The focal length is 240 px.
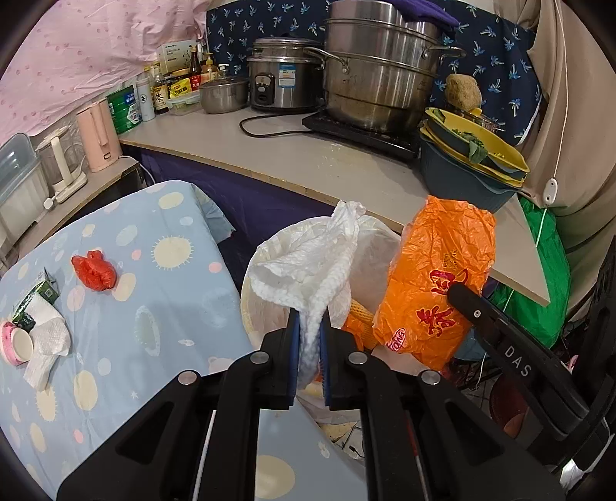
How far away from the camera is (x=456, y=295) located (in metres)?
0.150

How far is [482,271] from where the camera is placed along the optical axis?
0.150m

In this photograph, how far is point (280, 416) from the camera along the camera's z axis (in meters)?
0.193

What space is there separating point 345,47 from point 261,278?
51.0 centimetres

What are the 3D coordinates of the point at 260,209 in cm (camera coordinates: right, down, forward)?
(-12.1, -10.3, 58.6)

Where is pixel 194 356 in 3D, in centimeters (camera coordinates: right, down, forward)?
(-12.6, 11.7, 22.1)

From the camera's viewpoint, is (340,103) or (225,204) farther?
(225,204)

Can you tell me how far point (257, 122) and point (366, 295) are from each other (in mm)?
544

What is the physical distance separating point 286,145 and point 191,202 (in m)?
0.242

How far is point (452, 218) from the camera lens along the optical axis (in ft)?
0.545

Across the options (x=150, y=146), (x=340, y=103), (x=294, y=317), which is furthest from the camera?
(x=150, y=146)

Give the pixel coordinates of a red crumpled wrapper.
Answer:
(95, 272)

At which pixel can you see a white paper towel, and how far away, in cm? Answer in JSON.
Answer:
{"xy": [308, 269], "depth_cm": 12.3}

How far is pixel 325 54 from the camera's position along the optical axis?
13.59 inches

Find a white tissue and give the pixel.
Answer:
(46, 338)

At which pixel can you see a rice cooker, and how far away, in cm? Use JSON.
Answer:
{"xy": [281, 80], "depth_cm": 56.3}

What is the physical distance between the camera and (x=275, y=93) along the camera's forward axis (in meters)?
0.593

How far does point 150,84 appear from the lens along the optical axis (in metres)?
0.626

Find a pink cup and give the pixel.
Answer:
(15, 343)

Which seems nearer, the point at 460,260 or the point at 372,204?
the point at 460,260

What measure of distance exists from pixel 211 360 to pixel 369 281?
10.90 inches

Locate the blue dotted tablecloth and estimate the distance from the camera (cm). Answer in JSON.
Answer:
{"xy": [153, 308], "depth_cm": 24.9}

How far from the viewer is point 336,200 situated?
1.201 ft
